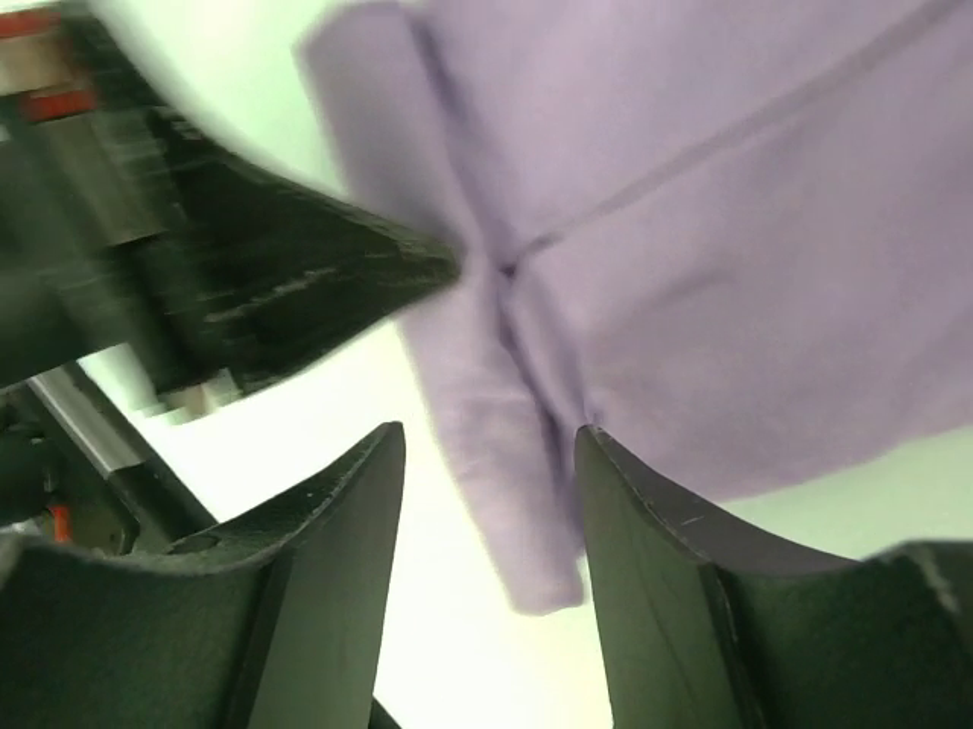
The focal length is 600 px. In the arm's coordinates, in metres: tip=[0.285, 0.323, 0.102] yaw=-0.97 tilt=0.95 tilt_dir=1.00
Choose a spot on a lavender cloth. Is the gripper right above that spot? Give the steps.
Lavender cloth: pixel (704, 201)
Where the gripper would land: (591, 407)
Offset right in the picture ≈ 0.040 m
Offset up in the picture ≈ 0.069 m
Picture right, in the arm's axes = (cos(yaw), sin(yaw)) = (cos(-0.97), sin(-0.97)) = (0.565, -0.825)
Picture up, in the arm's axes = (-sin(yaw), cos(yaw)) = (0.825, 0.565)
Move = offset right × picture right + offset up × picture up = 0.040 × (0.565, -0.825) + 0.069 × (0.825, 0.565) = (0.080, 0.006) m
Target = tip + move = (0.285, 0.323) + (0.080, 0.006) = (0.365, 0.329) m
Length of the move = √(0.080² + 0.006²) = 0.080 m
Lined up (within 0.02 m)? 0.080 ≥ 0.02, so no
